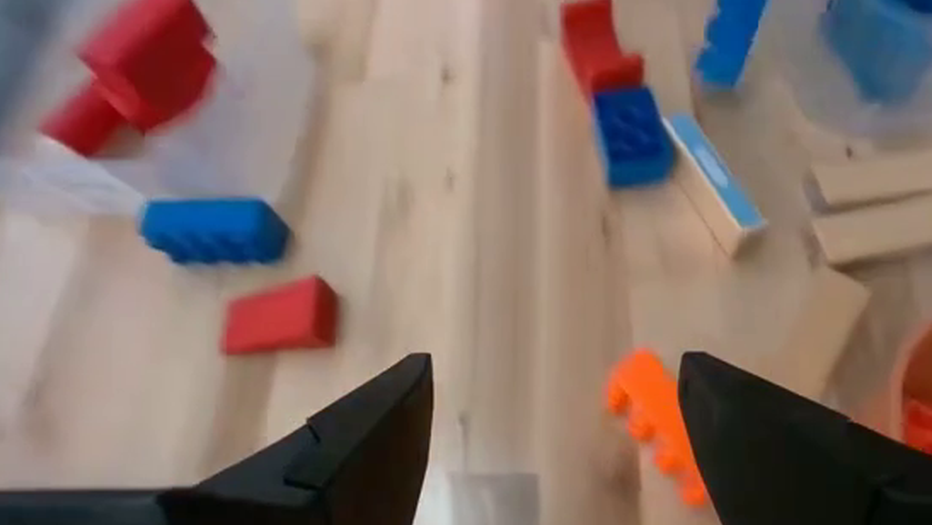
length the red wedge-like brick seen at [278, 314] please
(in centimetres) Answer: 5.9
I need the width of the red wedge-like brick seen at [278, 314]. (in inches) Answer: 1.2
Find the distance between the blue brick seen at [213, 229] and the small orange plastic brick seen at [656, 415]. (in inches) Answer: 8.9
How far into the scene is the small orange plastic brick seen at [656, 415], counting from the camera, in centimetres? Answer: 21.6
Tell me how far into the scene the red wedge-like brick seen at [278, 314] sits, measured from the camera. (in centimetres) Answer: 26.7
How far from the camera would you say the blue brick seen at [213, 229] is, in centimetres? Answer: 27.4
